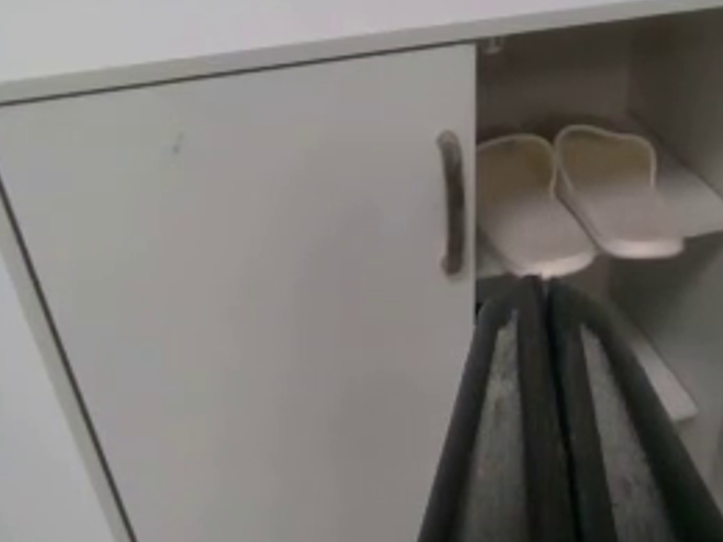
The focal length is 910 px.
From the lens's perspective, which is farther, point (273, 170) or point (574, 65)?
point (574, 65)

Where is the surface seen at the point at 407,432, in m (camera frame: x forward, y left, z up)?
(0.630, -0.033, -0.112)

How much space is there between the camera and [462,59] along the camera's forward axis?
0.481 metres

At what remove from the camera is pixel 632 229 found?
66.1cm

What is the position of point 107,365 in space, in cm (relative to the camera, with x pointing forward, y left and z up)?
(53.0, 14.0, -5.4)

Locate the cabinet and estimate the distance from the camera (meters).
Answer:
[251, 251], 0.513 meters

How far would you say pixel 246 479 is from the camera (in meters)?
0.613

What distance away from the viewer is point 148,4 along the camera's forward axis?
50.6cm

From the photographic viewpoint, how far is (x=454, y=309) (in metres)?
0.575

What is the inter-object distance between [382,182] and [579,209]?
237mm

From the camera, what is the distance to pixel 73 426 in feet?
1.793

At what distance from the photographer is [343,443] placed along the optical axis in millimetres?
620

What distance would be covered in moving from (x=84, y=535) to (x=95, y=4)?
665 millimetres

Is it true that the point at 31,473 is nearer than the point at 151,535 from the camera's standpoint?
No

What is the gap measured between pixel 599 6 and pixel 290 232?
0.666ft

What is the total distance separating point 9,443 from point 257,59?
599 mm

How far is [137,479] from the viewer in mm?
584

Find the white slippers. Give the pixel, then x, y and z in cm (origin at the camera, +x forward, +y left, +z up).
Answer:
(574, 193), at (70.2, -16.6, 6.0)
